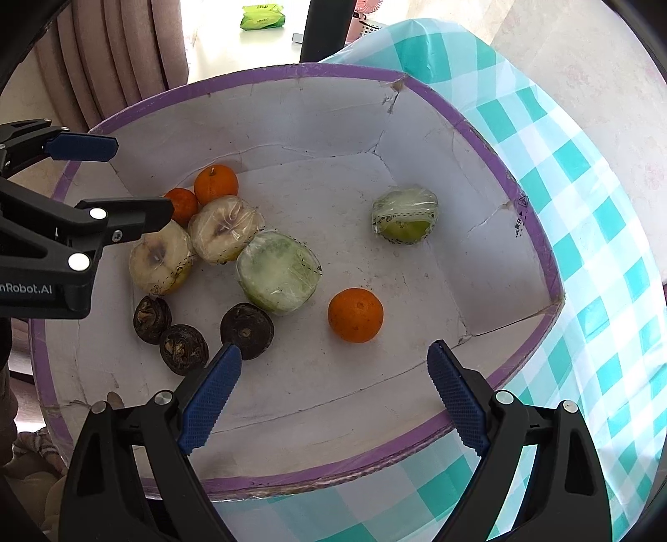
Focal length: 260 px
If a robot sorting these two by position mixed up its rule and ordered them right-to-left instead of left-to-right, which comes first, the cut pale fruit @ (161,260) or the small round orange fruit @ (355,311)? the small round orange fruit
Assuming x increases rightward, does the cut pale fruit @ (161,260) have a smaller x-coordinate than the image's centre pixel? yes
